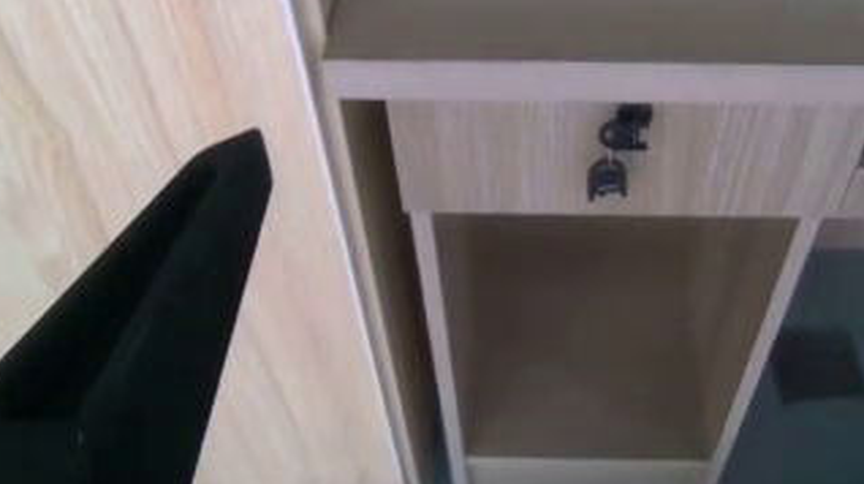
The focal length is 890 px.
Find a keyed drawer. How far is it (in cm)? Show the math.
Location: (495, 159)
Endpoints: (397, 156), (853, 162)
Apparent size = √((853 − 397)² + (162 − 156)²) = 456 px
True size ≈ 28.8 cm
Depth = focal length × true size / apparent size = 890 × 28.8 / 456 = 56.2 cm
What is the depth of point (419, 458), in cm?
89.1
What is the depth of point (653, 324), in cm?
104.0
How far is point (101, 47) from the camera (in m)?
0.472
